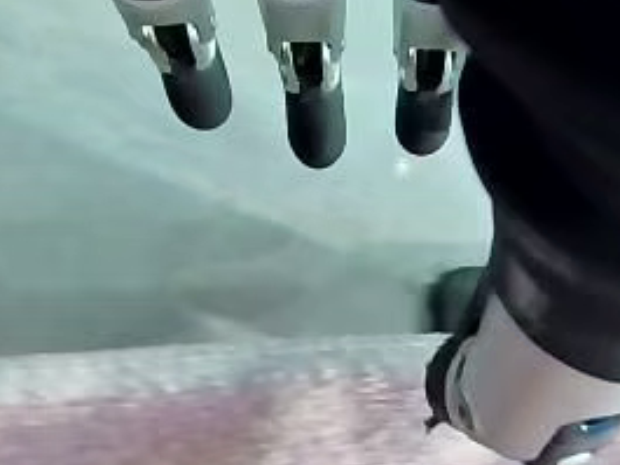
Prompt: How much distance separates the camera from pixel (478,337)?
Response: roughly 10.1 cm

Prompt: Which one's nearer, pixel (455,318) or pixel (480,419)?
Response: pixel (480,419)

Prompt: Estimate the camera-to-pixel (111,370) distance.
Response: roughly 14.8 cm

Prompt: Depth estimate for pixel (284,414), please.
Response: roughly 14.8 cm

